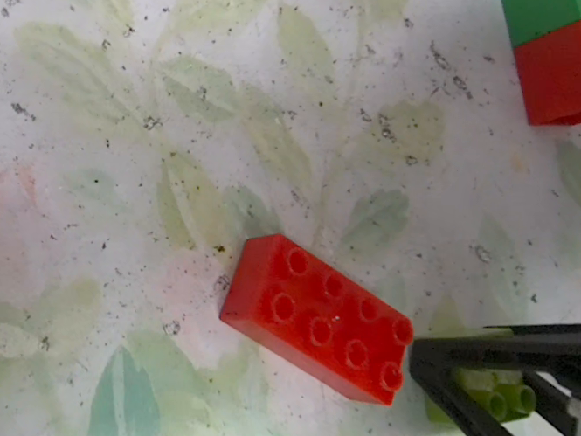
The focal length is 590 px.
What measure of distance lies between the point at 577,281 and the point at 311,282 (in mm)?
171

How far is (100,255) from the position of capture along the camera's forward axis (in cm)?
19.4

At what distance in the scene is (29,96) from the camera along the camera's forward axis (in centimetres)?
18.5

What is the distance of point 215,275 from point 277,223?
35mm

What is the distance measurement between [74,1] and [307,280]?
0.413ft

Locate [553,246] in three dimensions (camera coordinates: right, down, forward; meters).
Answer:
(0.113, 0.011, 0.340)

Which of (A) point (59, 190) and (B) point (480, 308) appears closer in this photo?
(A) point (59, 190)

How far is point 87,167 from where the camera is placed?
196 millimetres

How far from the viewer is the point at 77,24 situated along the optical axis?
0.659ft

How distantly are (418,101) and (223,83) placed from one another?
10.3 centimetres

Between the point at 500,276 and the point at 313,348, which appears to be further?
the point at 500,276

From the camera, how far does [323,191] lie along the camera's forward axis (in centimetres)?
26.0

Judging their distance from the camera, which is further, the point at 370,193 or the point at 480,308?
the point at 480,308

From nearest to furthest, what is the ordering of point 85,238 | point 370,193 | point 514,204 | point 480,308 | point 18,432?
1. point 18,432
2. point 85,238
3. point 370,193
4. point 480,308
5. point 514,204

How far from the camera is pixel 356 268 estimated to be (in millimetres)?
263

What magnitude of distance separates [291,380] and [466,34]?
18.9cm

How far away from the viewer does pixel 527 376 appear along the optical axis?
10.82 inches

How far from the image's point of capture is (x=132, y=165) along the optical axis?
20.7 cm

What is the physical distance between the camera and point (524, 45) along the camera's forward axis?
345mm

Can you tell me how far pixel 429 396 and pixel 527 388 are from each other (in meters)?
0.035

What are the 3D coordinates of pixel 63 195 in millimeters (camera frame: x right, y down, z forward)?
(-75, -7, 188)

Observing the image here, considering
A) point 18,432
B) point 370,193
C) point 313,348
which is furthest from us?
point 370,193

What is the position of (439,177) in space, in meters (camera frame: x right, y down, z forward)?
(0.060, -0.018, 0.302)
